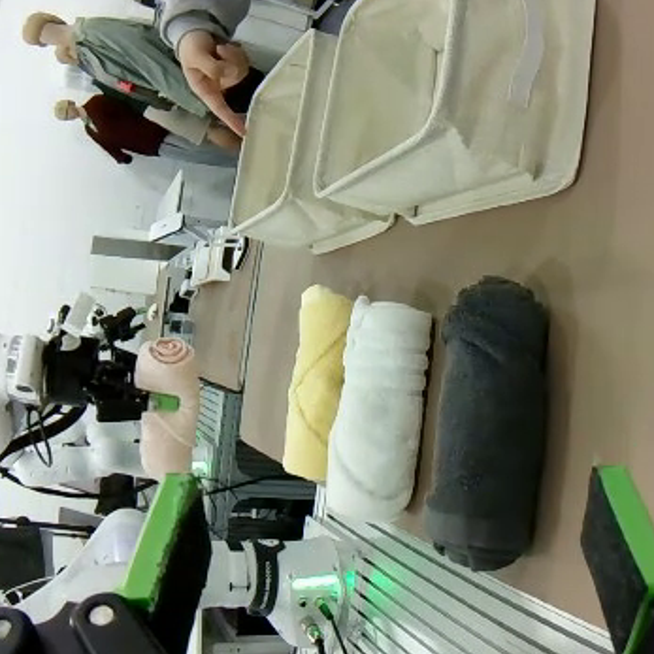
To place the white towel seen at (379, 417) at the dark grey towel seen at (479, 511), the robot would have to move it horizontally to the right in the image.
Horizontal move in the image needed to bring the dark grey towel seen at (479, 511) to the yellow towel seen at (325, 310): left.
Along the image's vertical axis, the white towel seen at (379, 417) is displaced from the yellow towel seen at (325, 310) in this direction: down.
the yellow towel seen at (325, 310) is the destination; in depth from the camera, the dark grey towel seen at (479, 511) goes farther
